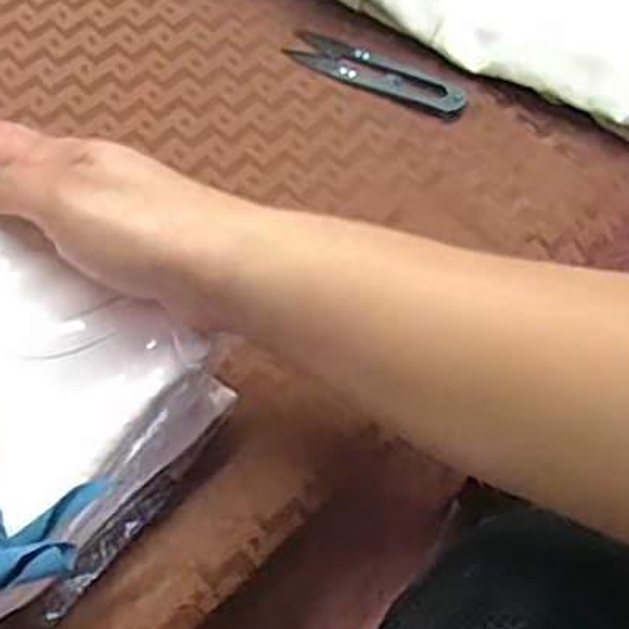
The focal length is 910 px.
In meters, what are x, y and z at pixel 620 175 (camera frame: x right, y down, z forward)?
(0.149, -0.068, 0.446)

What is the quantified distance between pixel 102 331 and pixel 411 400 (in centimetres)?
11.3

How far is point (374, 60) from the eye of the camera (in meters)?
0.486

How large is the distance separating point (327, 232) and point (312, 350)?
40 mm

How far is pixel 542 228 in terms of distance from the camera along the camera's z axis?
430 mm

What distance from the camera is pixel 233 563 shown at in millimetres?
364

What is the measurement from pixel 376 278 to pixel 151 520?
0.142 m

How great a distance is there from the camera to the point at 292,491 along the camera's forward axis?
0.376m

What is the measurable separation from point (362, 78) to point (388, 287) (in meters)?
0.219

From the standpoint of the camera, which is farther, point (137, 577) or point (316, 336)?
point (137, 577)

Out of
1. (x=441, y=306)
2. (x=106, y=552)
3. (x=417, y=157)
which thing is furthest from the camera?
(x=417, y=157)

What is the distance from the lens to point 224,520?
1.206 feet

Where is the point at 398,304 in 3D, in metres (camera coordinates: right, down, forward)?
(0.027, -0.003, 0.291)

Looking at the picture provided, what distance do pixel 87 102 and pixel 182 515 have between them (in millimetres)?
232

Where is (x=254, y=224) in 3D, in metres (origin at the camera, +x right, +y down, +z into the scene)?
(-0.020, -0.030, 0.304)

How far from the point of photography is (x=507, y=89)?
47.3cm

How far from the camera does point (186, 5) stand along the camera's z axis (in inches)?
19.92

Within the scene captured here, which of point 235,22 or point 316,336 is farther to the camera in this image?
point 235,22

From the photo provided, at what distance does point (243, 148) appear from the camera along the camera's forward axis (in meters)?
0.463

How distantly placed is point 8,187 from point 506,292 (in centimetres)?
17.3

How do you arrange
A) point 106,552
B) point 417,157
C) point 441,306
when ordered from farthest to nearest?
1. point 417,157
2. point 106,552
3. point 441,306

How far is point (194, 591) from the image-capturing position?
1.174ft

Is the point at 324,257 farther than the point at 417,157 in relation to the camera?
No
